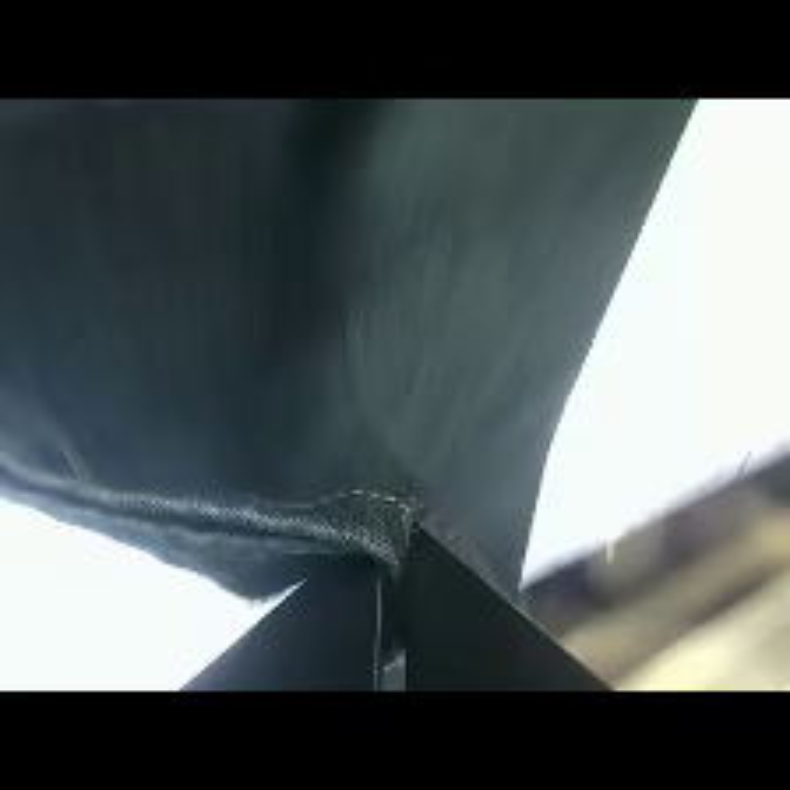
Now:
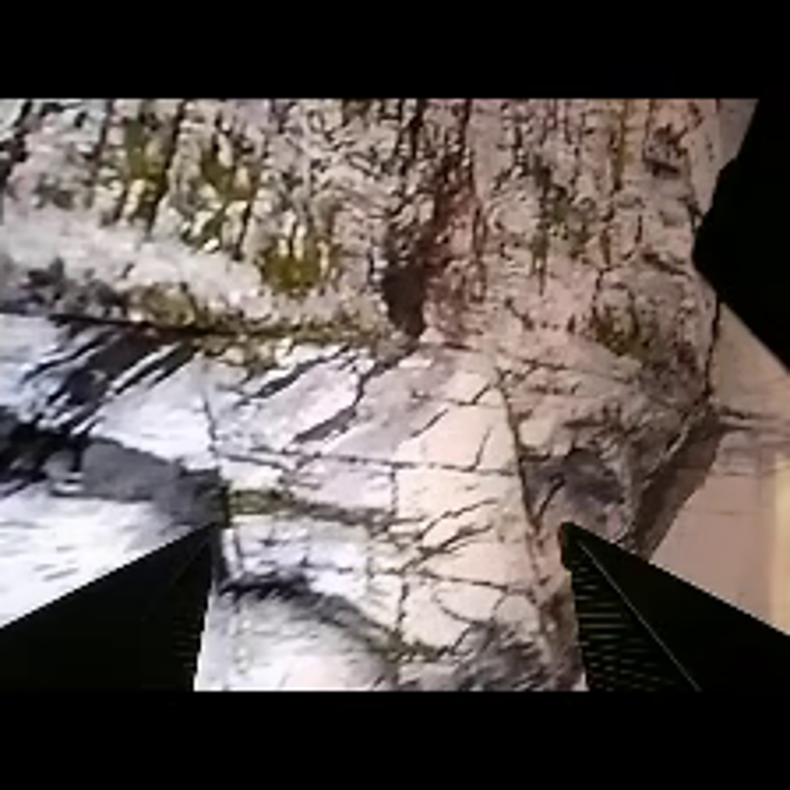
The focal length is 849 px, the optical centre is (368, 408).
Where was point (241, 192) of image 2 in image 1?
out of view
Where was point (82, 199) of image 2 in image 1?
out of view
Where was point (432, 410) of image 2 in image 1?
out of view
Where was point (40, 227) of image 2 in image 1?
out of view
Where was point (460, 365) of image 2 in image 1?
out of view
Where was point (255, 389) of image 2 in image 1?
out of view
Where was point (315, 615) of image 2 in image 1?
out of view
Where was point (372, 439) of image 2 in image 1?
out of view
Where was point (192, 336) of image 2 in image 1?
out of view
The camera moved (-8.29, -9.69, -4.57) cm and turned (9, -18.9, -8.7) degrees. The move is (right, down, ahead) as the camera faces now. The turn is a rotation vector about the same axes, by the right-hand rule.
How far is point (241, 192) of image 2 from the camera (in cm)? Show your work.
Match in image 1: out of view, so can't triangulate
Depth by eye ≈ 29.4 cm
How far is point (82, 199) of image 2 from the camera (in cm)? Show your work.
Match in image 1: out of view, so can't triangulate
Depth by eye ≈ 28.0 cm
